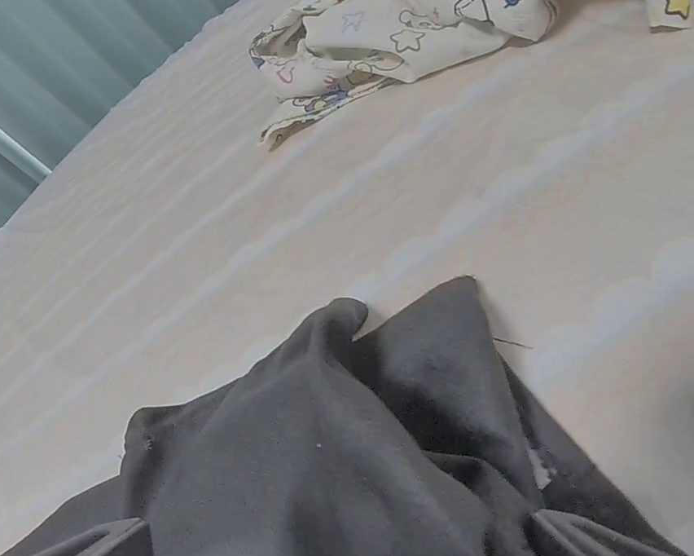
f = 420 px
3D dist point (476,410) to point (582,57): 8.4 inches
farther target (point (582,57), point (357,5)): point (357,5)
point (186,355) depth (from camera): 9.4 inches
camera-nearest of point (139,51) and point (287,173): point (287,173)
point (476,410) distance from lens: 5.1 inches
